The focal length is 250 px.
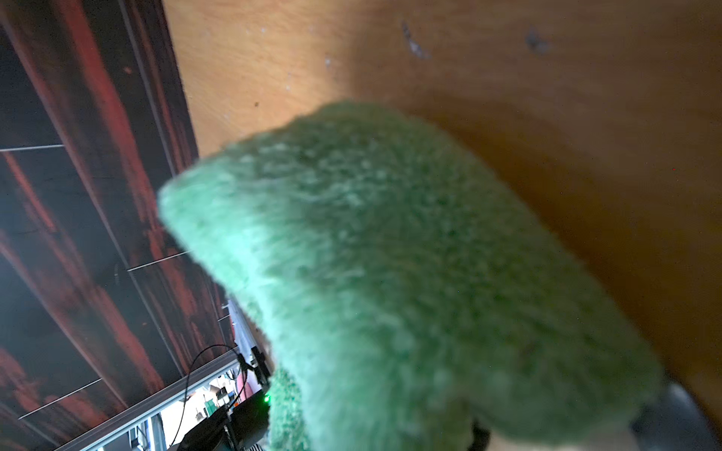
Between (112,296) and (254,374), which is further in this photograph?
(112,296)

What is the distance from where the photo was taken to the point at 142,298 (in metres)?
0.540

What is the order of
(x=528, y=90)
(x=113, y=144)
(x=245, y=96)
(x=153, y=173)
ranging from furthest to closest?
(x=153, y=173) > (x=113, y=144) > (x=245, y=96) > (x=528, y=90)

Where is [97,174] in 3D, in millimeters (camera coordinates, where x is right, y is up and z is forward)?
(-436, 74, 411)

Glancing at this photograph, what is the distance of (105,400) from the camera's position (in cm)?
58.5

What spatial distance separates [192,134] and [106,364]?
1.671 feet

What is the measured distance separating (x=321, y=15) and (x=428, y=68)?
5.8 centimetres

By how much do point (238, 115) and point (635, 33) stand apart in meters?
0.227

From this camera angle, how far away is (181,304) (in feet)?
1.982

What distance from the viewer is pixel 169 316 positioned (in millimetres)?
599

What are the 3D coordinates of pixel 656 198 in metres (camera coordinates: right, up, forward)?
(0.052, 0.004, 0.045)

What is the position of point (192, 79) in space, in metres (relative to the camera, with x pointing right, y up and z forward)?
(-0.205, 0.159, 0.299)

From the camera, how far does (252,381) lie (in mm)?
456

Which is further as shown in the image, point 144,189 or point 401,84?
point 144,189

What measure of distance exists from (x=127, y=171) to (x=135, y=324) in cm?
32.6

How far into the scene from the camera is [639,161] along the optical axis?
0.045 m

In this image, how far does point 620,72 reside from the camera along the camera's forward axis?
0.146 feet

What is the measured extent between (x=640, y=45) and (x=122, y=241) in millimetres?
664

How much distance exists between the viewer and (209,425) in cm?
37.4

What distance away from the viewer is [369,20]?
0.082 metres

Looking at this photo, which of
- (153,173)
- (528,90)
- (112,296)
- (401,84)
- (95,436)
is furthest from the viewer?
(95,436)

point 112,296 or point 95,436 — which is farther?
point 95,436

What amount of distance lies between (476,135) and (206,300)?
0.752 meters
